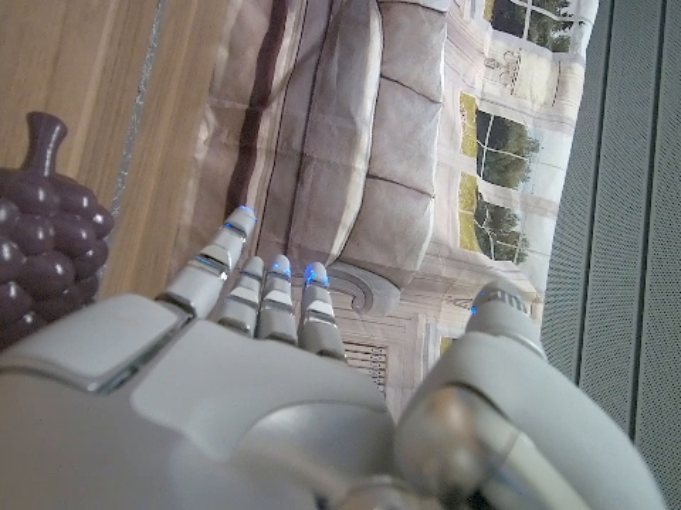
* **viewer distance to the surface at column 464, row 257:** 63.8 centimetres
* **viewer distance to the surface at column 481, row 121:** 77.7 centimetres
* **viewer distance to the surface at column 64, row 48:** 18.1 centimetres
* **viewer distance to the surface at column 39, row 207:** 12.3 centimetres
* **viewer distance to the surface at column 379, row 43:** 62.3 centimetres
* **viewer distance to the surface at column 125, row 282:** 34.5 centimetres
